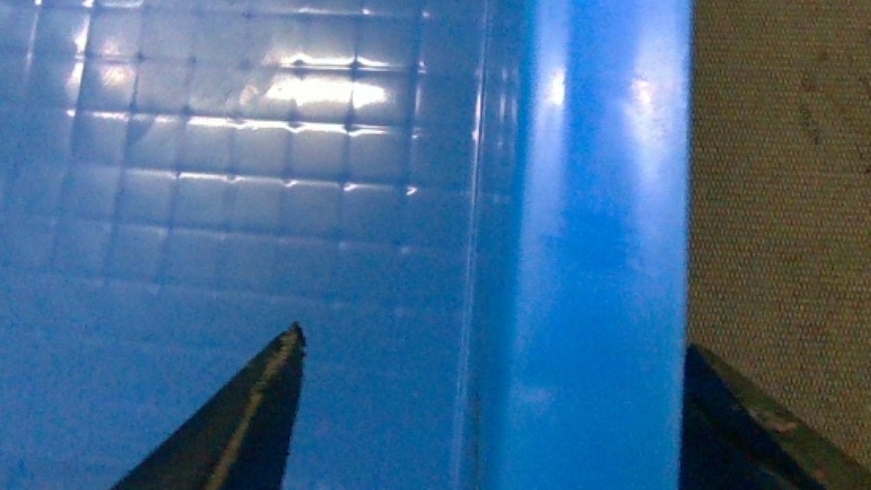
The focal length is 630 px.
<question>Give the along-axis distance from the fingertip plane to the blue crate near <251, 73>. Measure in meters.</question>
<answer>0.139 meters</answer>
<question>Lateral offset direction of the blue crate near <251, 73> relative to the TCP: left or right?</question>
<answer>left</answer>
